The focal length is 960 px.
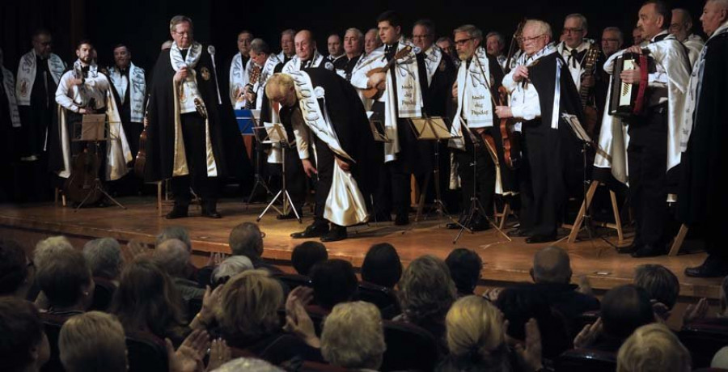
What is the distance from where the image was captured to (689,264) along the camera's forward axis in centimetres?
669

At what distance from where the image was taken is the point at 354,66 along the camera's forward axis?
9.84 m

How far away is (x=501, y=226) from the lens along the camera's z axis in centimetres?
844

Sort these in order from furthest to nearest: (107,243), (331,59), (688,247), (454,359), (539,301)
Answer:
(331,59)
(688,247)
(107,243)
(539,301)
(454,359)

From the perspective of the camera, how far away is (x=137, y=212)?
1070 centimetres

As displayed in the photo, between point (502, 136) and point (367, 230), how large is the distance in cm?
179

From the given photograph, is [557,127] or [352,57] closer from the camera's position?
[557,127]

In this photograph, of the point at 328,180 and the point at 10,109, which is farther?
the point at 10,109

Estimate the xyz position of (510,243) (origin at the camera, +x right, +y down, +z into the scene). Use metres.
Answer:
(1.21, 0.47, 7.98)

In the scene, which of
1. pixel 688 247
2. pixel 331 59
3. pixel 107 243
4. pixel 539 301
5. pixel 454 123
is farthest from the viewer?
pixel 331 59

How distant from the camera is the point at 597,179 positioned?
765 cm

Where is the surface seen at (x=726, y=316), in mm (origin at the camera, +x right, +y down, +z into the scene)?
(1515, 546, 4020)

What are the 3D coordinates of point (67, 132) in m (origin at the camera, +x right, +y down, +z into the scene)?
(-3.57, -0.65, 11.60)

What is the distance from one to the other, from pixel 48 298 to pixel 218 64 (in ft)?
32.6

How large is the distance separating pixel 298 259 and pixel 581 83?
171 inches

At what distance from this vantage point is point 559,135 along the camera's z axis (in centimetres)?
782

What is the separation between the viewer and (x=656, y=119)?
23.1 ft

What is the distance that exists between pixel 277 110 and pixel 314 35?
483 cm

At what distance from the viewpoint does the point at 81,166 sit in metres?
11.0

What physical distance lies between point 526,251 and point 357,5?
6797 mm

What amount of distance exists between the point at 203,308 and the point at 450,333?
1358 mm

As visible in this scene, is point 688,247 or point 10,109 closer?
point 688,247

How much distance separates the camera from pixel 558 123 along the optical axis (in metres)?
7.79
